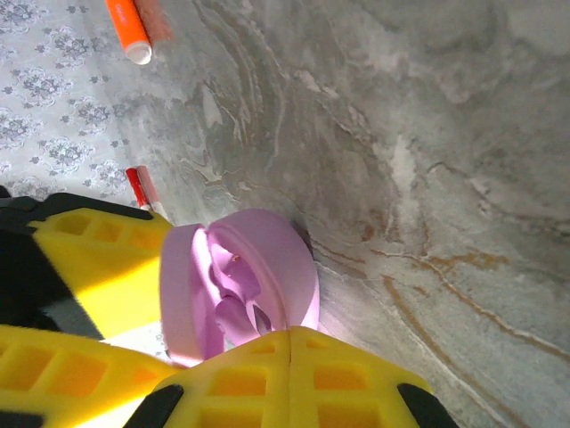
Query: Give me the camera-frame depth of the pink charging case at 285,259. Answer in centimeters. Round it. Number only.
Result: 9
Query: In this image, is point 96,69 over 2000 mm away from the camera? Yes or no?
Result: No.
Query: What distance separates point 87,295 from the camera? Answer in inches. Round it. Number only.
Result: 5
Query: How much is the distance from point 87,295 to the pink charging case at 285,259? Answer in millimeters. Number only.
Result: 87
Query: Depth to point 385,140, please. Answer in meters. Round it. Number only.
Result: 0.07
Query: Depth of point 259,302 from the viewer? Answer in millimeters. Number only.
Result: 94
